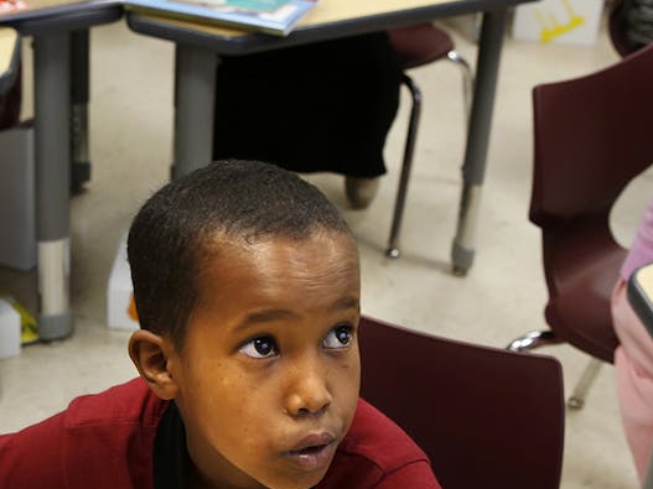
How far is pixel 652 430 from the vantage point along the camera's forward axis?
211 cm

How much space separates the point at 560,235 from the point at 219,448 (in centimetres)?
157

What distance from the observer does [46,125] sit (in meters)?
2.79

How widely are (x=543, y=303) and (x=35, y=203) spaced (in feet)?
4.19

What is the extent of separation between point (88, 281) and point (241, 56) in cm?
67

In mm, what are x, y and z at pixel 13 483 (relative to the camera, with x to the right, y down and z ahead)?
(-301, 230, 1247)

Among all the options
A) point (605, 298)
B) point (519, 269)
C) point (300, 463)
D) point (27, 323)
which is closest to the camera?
point (300, 463)

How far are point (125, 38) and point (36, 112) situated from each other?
6.73 ft

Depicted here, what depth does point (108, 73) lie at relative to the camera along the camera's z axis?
4.47m

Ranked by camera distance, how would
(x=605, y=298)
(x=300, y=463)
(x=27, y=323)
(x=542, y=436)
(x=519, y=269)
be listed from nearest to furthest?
(x=300, y=463), (x=542, y=436), (x=605, y=298), (x=27, y=323), (x=519, y=269)

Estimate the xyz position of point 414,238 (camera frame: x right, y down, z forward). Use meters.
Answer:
(0.23, -0.01, 3.66)

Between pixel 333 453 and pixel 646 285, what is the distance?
33.6 inches

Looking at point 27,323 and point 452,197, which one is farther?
point 452,197

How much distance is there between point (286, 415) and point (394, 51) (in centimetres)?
243

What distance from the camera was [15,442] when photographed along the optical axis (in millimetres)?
1259

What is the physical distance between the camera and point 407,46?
347 centimetres

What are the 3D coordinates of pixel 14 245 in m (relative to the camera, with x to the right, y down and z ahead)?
(-0.77, 0.00, 3.23)

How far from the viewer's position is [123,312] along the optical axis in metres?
3.05

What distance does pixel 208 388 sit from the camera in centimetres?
112

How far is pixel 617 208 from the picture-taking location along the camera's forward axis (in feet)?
12.7

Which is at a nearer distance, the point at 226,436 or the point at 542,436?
the point at 226,436

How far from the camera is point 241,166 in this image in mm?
1230

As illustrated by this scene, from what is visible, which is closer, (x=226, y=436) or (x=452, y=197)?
(x=226, y=436)
